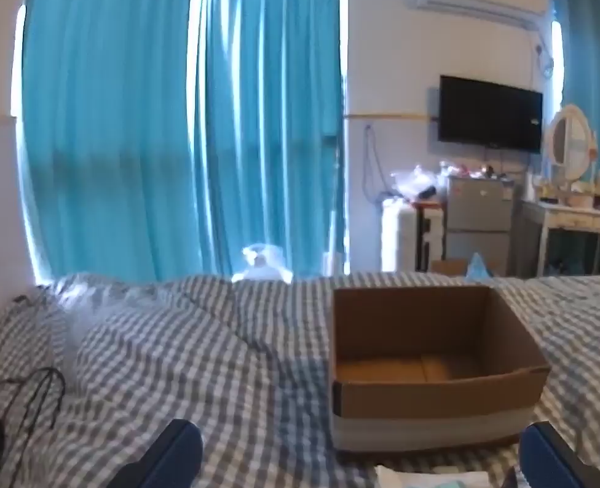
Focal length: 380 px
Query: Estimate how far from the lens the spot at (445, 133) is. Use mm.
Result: 2135
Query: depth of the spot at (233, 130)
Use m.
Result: 2.363
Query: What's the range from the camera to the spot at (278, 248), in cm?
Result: 236.0
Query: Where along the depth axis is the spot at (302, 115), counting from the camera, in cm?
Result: 233.1
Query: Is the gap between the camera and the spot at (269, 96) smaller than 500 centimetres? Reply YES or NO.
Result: YES
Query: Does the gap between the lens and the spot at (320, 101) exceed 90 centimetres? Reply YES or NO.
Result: YES
